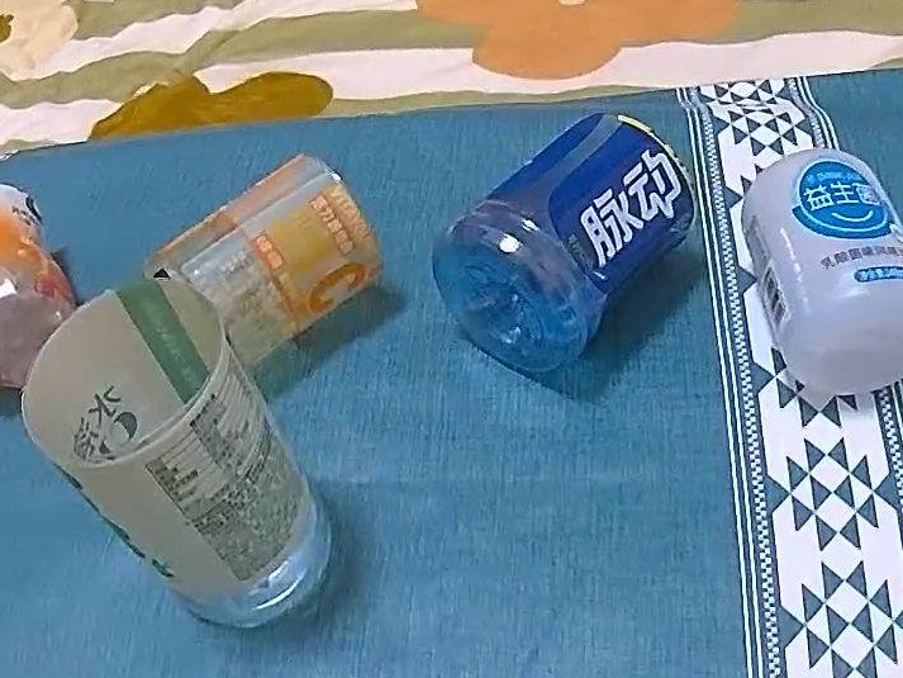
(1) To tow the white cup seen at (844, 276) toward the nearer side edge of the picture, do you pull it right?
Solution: yes
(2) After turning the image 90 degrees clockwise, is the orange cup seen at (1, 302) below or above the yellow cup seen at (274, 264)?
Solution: above
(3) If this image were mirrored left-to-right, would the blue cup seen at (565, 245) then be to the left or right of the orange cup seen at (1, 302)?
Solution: left
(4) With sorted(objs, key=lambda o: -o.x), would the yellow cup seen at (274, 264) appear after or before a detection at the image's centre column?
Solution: after
